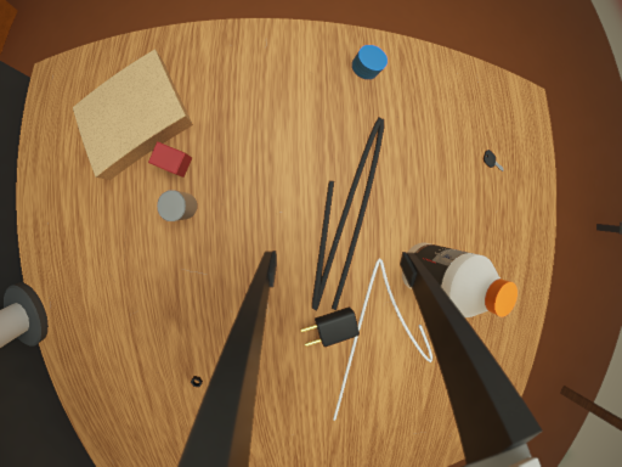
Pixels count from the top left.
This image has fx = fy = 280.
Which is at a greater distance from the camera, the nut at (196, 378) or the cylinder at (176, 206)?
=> The nut
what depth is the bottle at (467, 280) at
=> About 8.4 inches
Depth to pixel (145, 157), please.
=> About 10.2 inches
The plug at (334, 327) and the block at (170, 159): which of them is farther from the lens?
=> The plug
